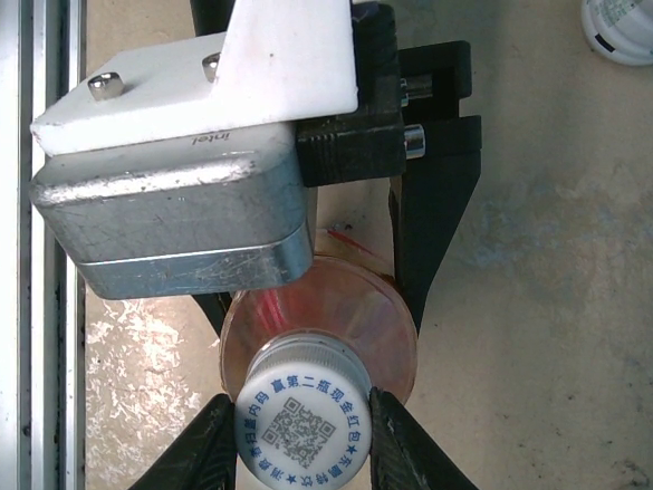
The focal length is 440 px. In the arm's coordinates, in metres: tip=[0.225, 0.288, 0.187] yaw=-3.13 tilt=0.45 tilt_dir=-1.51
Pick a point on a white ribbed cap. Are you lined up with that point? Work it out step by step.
White ribbed cap: at (301, 402)
Where the gripper would land: (302, 414)
Error right in the picture ~ 0.000 m
Error up in the picture ~ 0.004 m
Picture right, in the arm's axes = (cos(yaw), sin(yaw)) = (cos(-3.13), sin(-3.13)) = (-1.000, -0.012)
Picture up, in the arm's axes = (-sin(yaw), cos(yaw)) = (0.012, -1.000)
Move = error right * picture right + error up * picture up = 0.000 * (-1.000, -0.012) + 0.004 * (0.012, -1.000) = (0.000, -0.004) m
New position = tip + move = (0.225, 0.288) + (0.000, -0.004) = (0.225, 0.284) m
Length of the move = sqrt(0.000**2 + (-0.004)**2) = 0.004 m
Lined up (within 0.02 m)? 0.004 < 0.02, so yes
